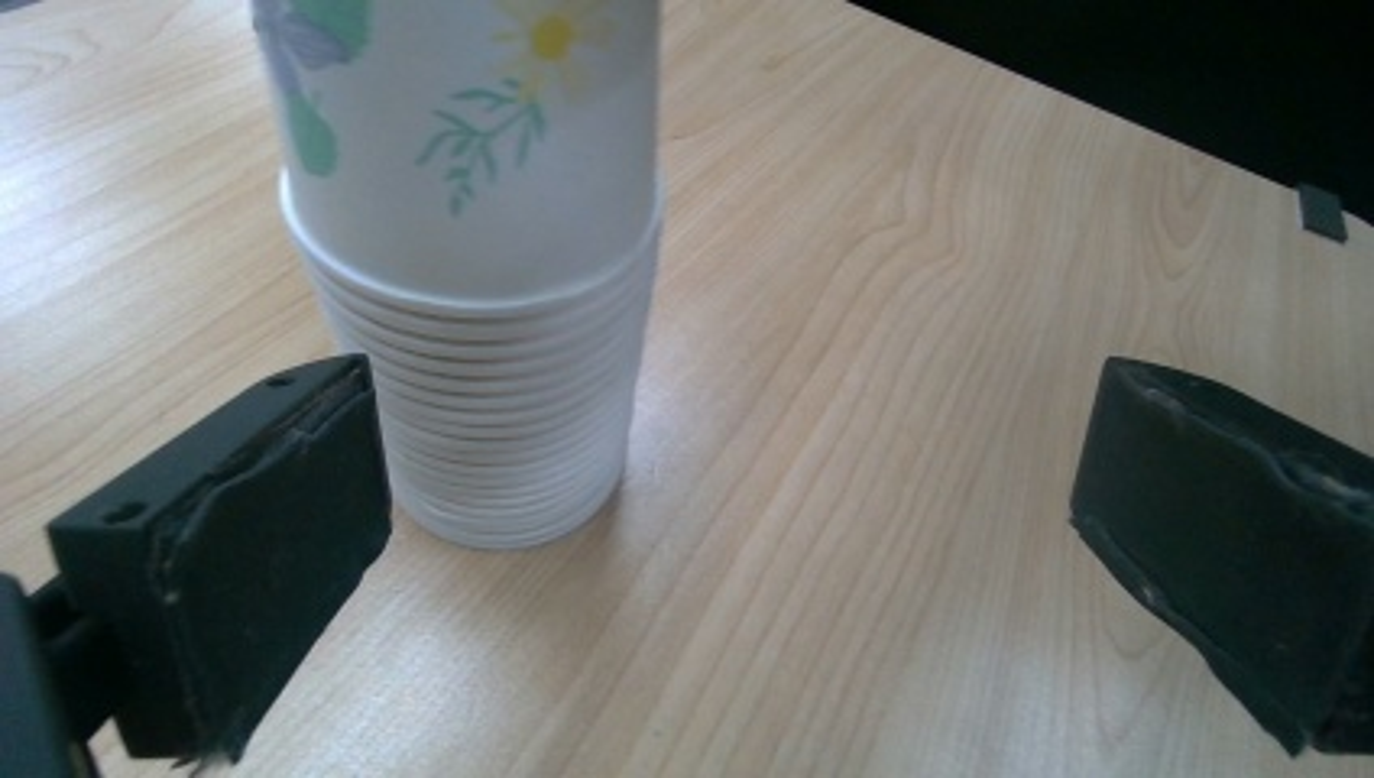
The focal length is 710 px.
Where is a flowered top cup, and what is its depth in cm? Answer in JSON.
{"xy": [471, 105], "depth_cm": 9.4}
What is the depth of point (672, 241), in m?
0.284
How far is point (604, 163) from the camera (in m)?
0.113
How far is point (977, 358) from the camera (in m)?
0.272
